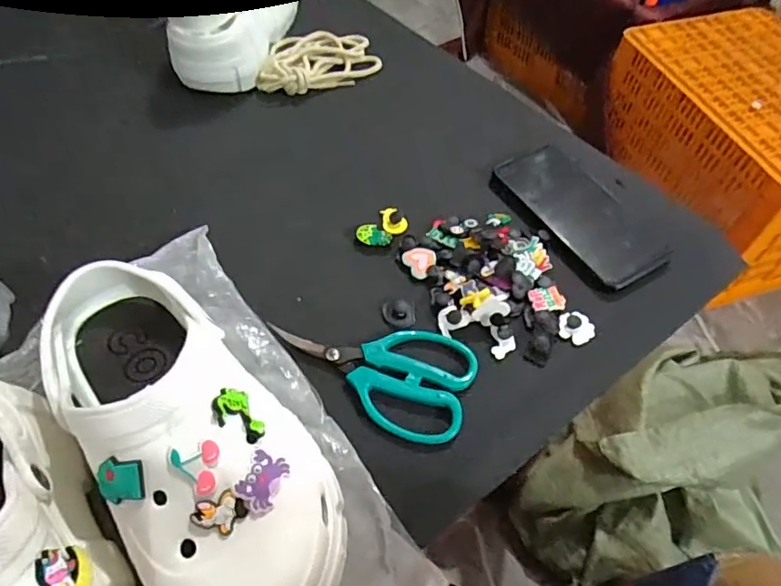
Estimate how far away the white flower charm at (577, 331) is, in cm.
42.3
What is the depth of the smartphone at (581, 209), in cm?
48.8
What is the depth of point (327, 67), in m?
0.605
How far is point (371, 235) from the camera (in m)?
0.467
